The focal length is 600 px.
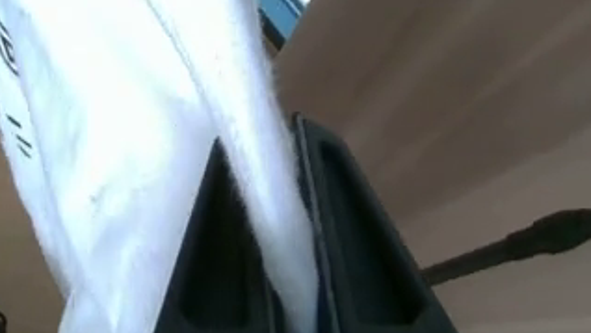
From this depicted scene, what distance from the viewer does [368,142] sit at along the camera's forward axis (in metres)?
1.133

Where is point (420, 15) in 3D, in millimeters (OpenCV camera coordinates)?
(177, -215, 869)

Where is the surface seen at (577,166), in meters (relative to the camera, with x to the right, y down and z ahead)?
(0.328, -0.001, 0.733)

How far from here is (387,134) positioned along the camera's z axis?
1066 mm

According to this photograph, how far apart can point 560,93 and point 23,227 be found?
97.1 cm

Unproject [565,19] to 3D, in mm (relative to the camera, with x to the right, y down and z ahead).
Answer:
(292, -160, 676)

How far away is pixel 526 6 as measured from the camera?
0.705 m

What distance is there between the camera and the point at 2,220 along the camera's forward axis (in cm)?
114.1

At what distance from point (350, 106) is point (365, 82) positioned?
0.278 ft

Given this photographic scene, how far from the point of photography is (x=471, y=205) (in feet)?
3.029

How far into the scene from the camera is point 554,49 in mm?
706

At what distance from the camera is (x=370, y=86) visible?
1.046 metres

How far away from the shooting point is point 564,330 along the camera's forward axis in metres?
0.950

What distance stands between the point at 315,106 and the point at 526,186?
19.38 inches

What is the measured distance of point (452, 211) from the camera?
3.193 ft
